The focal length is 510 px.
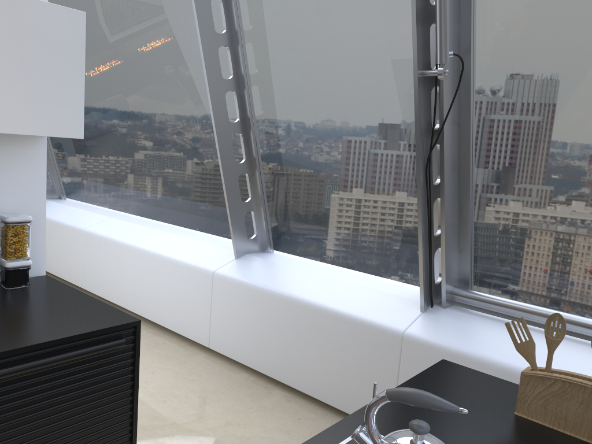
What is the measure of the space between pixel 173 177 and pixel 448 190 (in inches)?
106

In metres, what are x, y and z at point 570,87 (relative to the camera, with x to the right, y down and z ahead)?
(1.22, -0.60, 2.29)

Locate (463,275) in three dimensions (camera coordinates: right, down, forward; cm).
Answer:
(96, 31, 293)

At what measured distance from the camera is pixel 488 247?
2803mm

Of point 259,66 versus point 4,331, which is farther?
point 259,66

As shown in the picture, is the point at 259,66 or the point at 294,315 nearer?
the point at 294,315

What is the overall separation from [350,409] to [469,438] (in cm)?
175

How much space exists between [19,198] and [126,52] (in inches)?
97.3

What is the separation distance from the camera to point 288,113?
11.2ft

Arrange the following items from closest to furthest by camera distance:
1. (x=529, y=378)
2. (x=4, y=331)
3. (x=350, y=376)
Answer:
1. (x=529, y=378)
2. (x=4, y=331)
3. (x=350, y=376)

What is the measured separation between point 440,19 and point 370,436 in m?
1.86

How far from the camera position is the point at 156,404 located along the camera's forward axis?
3013 millimetres

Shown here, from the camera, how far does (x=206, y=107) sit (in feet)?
13.0

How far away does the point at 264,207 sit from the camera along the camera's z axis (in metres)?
3.89

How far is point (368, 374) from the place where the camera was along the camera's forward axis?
9.40ft

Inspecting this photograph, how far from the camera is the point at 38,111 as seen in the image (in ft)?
6.61

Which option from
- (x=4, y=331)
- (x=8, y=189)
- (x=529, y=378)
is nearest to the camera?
(x=529, y=378)

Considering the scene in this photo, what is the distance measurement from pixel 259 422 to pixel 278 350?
1.68ft

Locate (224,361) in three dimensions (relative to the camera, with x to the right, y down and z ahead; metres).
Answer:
(-0.52, 1.00, 3.70)

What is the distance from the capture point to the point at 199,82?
3905 millimetres

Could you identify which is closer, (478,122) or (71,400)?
(71,400)

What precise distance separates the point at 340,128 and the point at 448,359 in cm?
149

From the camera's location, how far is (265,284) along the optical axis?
11.2 ft
